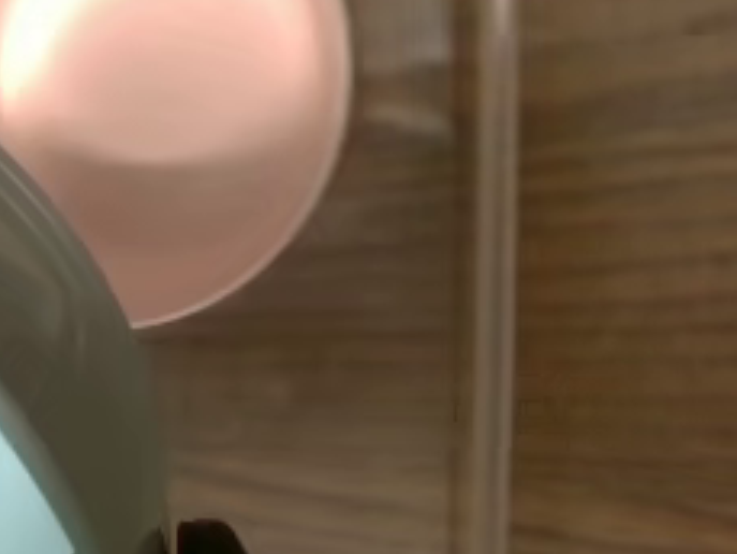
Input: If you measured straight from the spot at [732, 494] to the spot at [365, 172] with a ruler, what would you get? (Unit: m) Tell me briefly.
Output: 0.121 meters
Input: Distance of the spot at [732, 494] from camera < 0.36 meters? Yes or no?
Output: Yes.
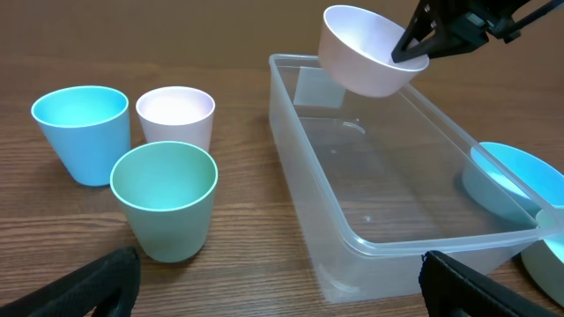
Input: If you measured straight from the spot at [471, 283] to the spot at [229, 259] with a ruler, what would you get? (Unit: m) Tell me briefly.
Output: 0.219 meters
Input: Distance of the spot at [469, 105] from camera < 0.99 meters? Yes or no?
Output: Yes.
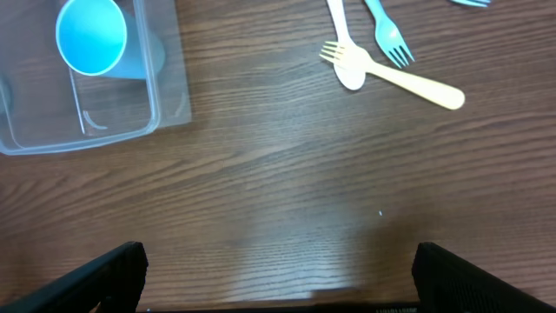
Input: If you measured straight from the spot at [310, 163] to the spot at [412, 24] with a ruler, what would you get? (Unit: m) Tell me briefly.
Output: 0.186 meters
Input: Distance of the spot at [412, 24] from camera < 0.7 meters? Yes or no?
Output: Yes.
